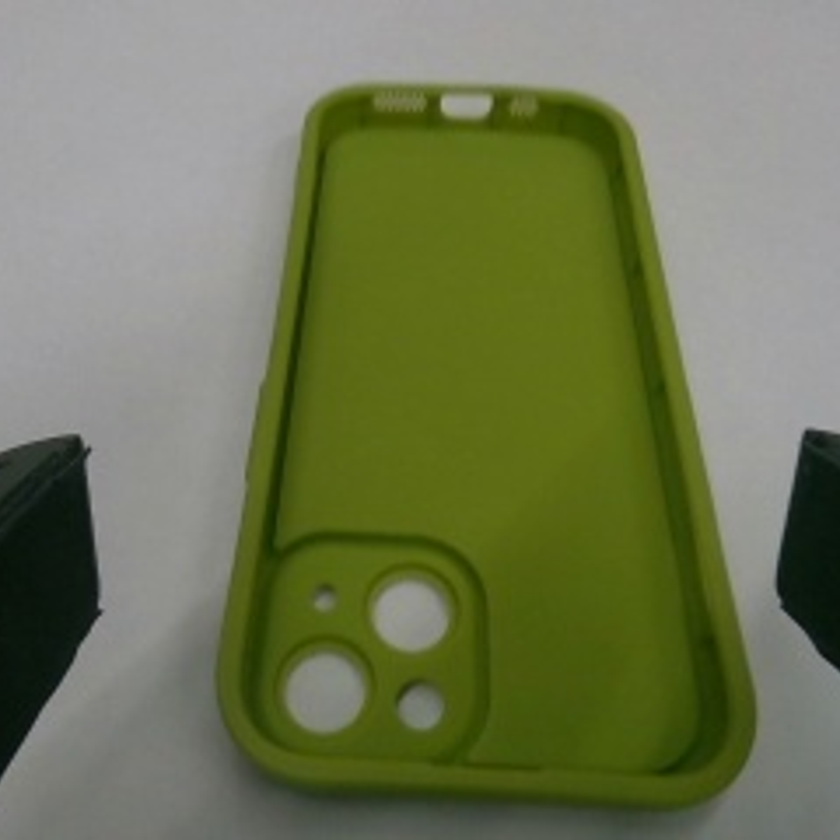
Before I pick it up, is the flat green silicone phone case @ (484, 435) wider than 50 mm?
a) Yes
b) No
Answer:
a
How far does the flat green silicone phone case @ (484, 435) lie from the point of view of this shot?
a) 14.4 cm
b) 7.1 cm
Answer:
a
